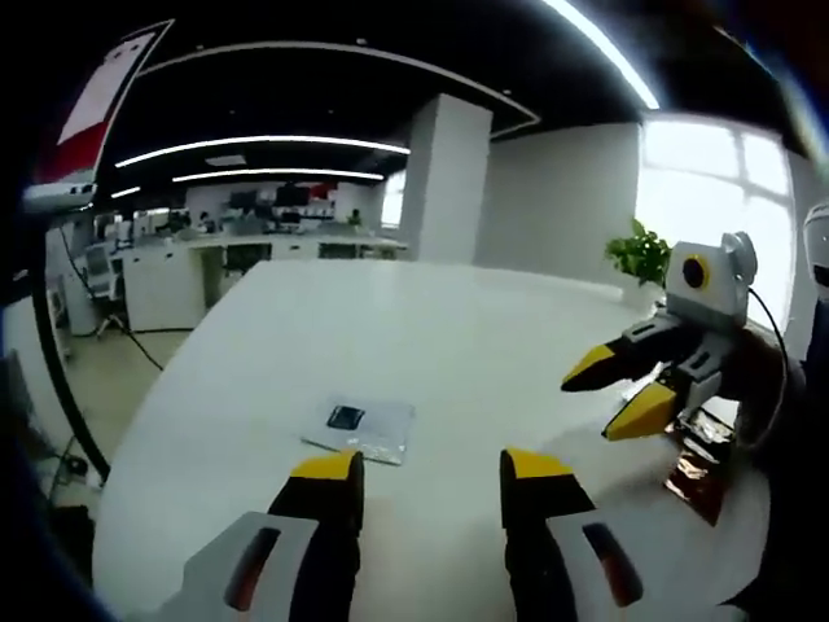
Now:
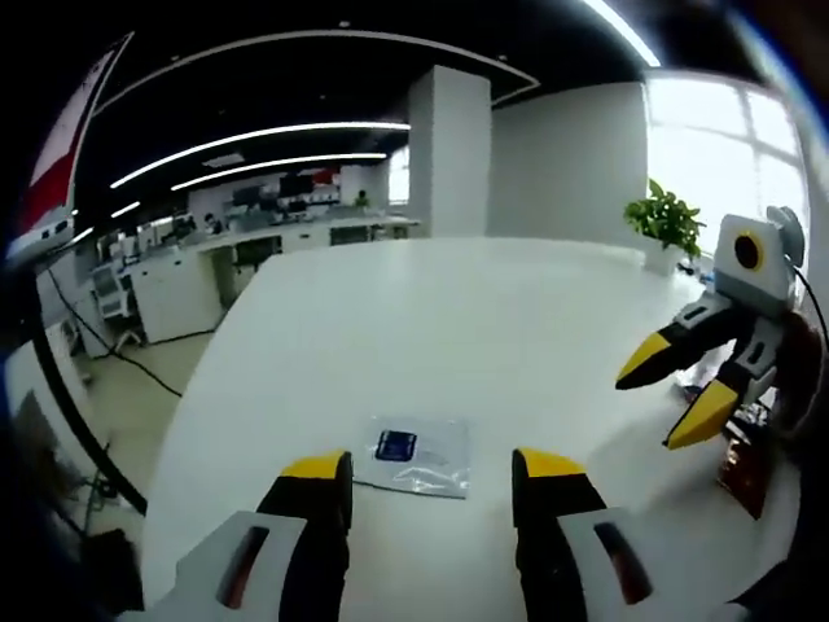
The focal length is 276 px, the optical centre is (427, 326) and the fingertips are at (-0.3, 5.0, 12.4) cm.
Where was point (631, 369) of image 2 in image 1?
[576, 374]
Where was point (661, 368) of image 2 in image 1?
[607, 376]
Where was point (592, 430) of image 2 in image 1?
[543, 427]
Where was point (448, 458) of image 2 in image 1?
[389, 431]
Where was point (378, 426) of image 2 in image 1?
[333, 403]
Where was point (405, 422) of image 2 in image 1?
[358, 401]
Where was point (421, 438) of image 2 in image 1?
[368, 414]
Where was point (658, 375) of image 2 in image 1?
[604, 381]
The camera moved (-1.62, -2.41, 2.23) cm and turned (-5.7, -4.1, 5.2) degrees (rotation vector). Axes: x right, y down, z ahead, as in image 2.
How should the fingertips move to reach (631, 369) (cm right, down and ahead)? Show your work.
Same point in image 1: (576, 374)
Lens distortion: too large to triangulate
Depth by eye ≈ 13.5 cm
Right of the camera ≈ 12.7 cm
Down from the camera ≈ 2.7 cm
From the fingertips = (right, down, depth) − fingertips = (12.7, 2.7, 13.5) − (-0.3, 5.0, 12.4) = (13.0, -2.3, 1.1) cm
If I closed now, would that point be between the fingertips? no
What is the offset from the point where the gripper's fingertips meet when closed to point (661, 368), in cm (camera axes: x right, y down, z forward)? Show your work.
Same point in image 1: (607, 376)
Lens distortion: too large to triangulate
Depth by eye ≈ 13.0 cm
Right of the camera ≈ 15.3 cm
Down from the camera ≈ 2.7 cm
From the fingertips = (right, down, depth) − fingertips = (15.3, 2.7, 13.0) − (-0.3, 5.0, 12.4) = (15.6, -2.3, 0.6) cm
If I closed now, would that point be between the fingertips? no
